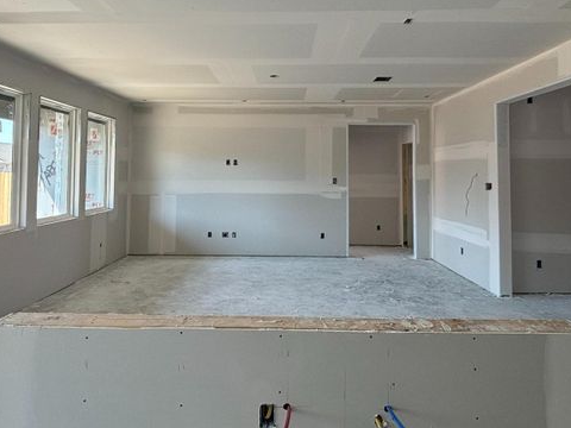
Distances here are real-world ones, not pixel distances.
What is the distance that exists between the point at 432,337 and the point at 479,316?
9.47 feet

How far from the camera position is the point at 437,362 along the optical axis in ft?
4.29

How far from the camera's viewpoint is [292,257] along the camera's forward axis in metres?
6.24

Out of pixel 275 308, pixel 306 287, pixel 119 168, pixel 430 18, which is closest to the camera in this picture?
pixel 430 18

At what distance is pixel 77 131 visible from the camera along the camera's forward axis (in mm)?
4482

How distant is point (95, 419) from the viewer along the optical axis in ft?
4.37

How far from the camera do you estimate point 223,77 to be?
421 centimetres

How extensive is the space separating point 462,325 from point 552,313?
10.6 ft

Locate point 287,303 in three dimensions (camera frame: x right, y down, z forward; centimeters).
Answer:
(1, 86, 401)

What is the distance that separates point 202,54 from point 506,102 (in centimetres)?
330

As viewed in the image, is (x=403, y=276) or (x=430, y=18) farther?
(x=403, y=276)

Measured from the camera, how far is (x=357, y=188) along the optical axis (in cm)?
766

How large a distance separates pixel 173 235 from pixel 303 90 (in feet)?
10.2

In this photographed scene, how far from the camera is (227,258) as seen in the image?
6.09m

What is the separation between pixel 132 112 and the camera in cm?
594

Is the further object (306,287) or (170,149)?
(170,149)

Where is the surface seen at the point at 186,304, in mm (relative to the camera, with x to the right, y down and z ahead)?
(-981, 858, 3925)

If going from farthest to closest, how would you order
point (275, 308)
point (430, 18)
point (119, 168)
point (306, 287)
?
point (119, 168) > point (306, 287) > point (275, 308) > point (430, 18)

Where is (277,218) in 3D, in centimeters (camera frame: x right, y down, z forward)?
(-13, 2, 623)

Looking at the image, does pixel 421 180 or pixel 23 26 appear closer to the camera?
pixel 23 26

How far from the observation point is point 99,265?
17.2ft

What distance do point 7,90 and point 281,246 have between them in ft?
13.7

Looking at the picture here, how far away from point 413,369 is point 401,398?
0.10 meters
